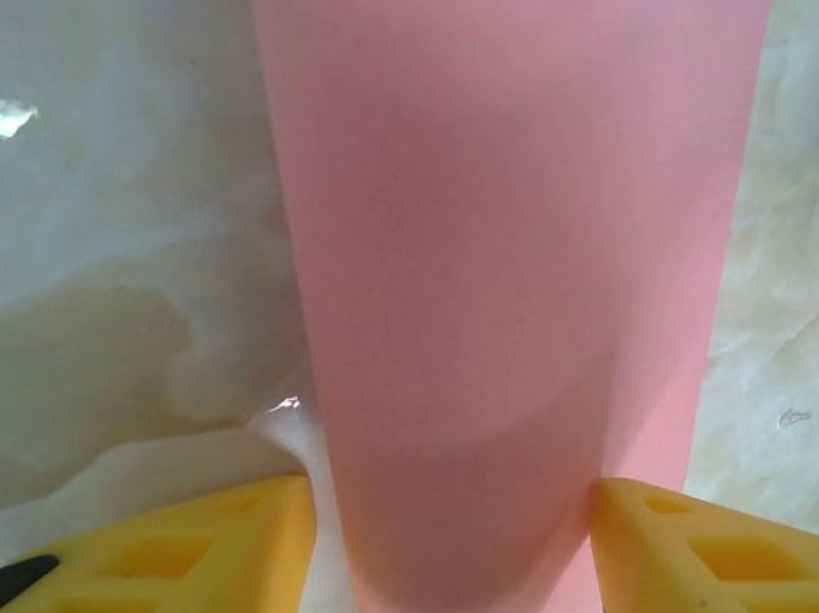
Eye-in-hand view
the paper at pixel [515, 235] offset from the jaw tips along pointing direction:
0.01m.
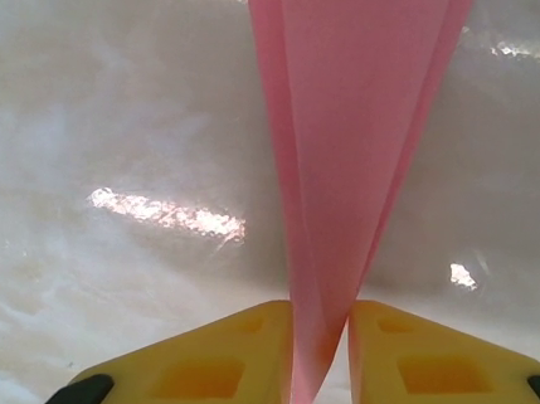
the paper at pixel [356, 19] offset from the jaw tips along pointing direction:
0.02m.
